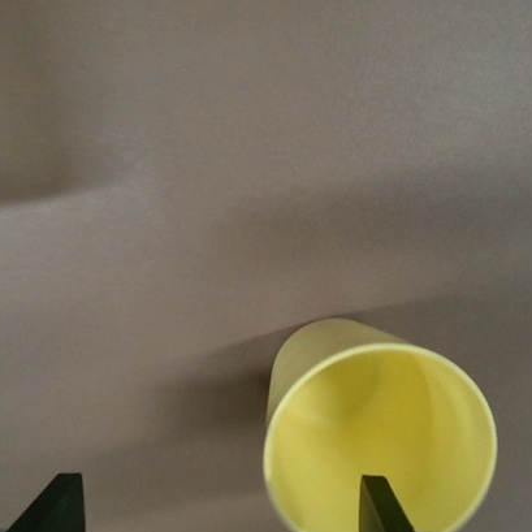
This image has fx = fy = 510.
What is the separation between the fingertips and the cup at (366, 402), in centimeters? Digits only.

10.4

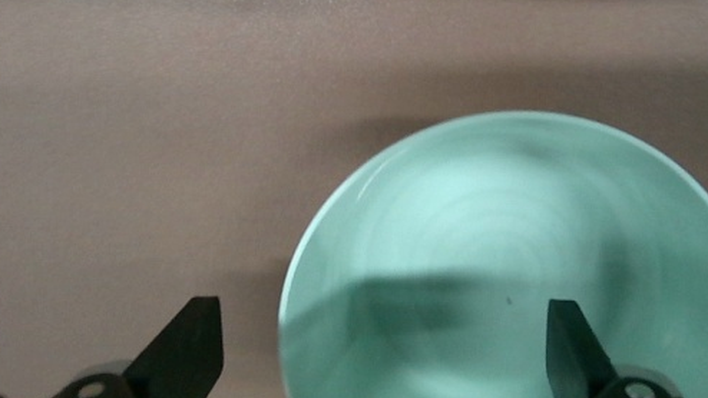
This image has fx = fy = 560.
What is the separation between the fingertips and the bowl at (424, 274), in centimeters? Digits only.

2.3

